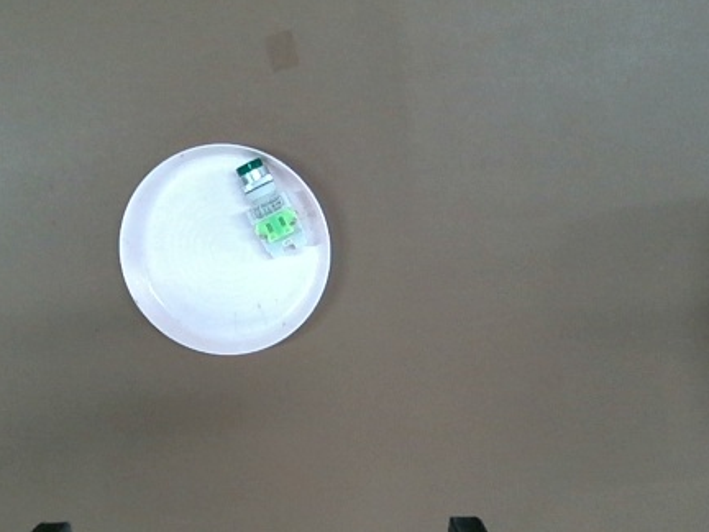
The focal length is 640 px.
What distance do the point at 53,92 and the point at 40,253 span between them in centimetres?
14.3

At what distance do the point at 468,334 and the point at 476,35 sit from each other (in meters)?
0.255

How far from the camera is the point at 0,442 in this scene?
1.920 feet

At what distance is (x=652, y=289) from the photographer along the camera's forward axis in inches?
22.83

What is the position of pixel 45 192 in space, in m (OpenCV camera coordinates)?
(-0.276, -0.066, 0.550)

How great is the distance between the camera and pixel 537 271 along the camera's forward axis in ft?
1.884

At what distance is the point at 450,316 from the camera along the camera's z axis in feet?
1.897

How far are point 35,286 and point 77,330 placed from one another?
0.056 m

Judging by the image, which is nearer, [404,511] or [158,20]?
[158,20]

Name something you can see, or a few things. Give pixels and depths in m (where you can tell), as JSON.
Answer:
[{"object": "round pink plate", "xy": [192, 276], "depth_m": 0.563}, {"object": "small clear-and-green component", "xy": [273, 222]}]

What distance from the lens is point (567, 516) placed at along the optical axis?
0.612m

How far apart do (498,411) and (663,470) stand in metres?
0.167

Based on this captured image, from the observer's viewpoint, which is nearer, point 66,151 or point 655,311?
point 66,151

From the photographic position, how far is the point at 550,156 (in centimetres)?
55.9

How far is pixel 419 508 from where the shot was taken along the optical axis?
23.90 inches

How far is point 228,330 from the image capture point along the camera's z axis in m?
0.569

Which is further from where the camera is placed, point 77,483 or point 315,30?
point 77,483

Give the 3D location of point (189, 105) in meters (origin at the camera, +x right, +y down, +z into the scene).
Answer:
(-0.142, -0.137, 0.542)
